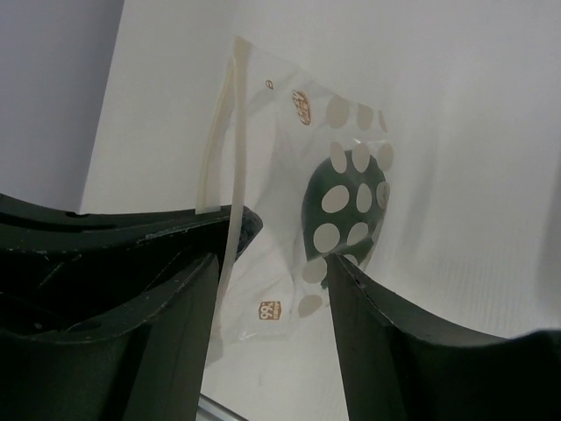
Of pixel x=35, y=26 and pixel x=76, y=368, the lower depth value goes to pixel x=76, y=368.
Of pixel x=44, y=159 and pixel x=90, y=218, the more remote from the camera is pixel x=44, y=159.
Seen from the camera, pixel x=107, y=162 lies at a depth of fifty-eight centimetres.
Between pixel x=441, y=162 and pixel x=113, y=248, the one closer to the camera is pixel x=113, y=248.
